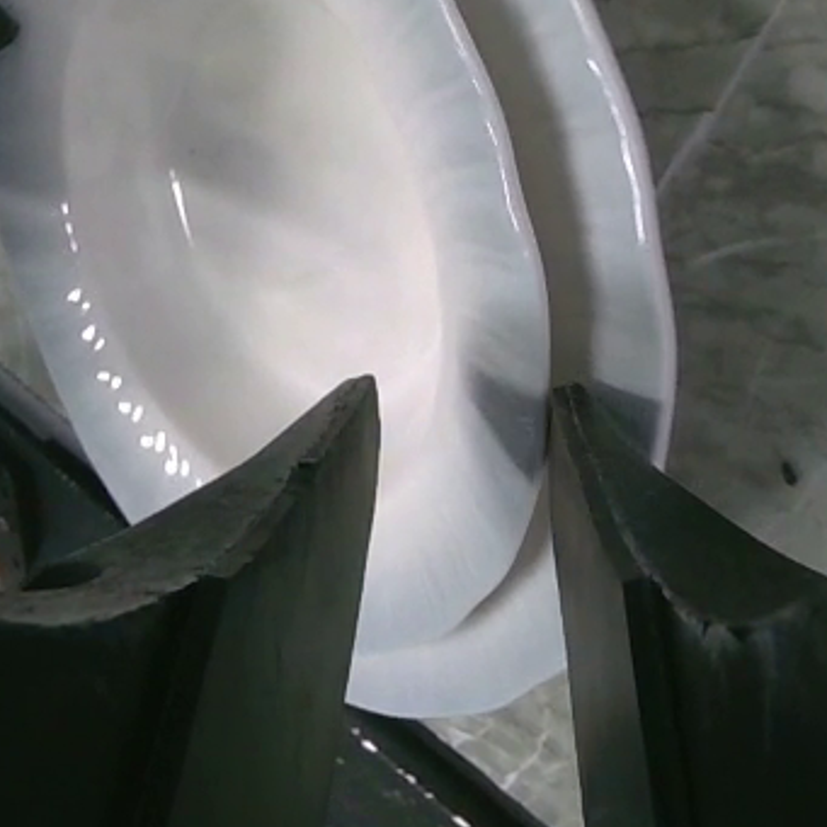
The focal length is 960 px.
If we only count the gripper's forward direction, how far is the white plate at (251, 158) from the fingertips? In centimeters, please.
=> 8.3
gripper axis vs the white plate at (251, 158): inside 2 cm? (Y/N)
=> N.
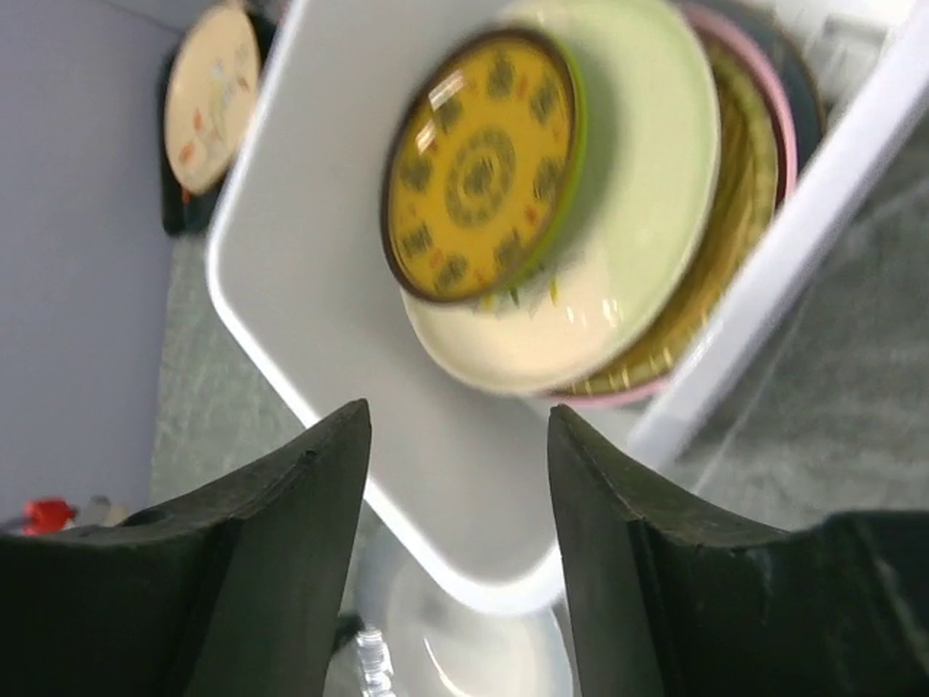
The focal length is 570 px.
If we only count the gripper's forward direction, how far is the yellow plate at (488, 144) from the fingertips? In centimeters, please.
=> 20.1
